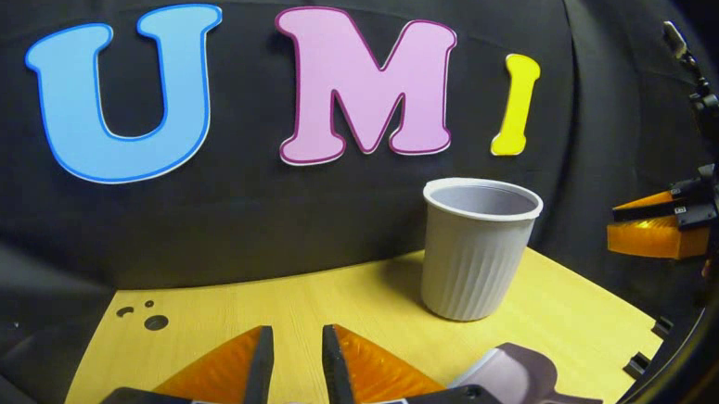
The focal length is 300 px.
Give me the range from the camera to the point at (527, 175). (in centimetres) 72.8
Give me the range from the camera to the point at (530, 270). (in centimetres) 64.3
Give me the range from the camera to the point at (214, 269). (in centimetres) 51.5
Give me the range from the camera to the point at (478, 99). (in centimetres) 55.4
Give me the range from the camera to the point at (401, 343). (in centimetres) 45.1
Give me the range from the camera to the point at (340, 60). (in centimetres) 42.6
